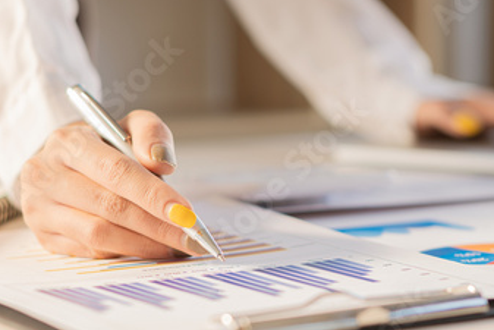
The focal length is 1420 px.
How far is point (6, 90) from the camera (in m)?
0.860
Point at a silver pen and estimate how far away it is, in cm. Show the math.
Pixel: (125, 147)
Edges: (71, 87), (225, 260)
Apparent size = sqrt((225 - 71)**2 + (260 - 87)**2) = 232 px
Physical size ~ 12.0 cm
Distance from the camera = focal length * physical size / apparent size = 1420 * 12.0 / 232 = 73.4 cm
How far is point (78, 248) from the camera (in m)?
0.699
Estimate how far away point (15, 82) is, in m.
0.856
